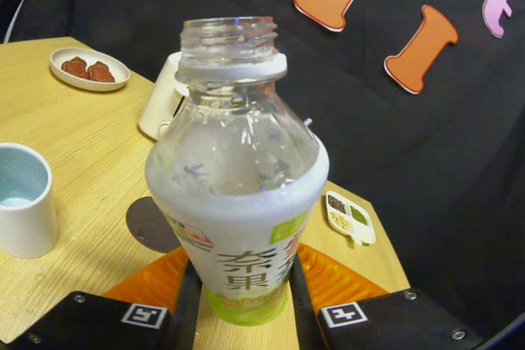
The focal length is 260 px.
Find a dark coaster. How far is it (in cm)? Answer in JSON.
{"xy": [149, 226], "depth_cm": 28.4}
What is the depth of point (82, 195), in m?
0.268
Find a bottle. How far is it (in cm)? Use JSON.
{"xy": [239, 184], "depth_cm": 6.7}
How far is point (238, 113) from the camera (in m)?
0.072
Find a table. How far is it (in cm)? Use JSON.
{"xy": [65, 144], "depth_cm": 31.7}
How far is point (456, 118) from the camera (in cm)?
58.9
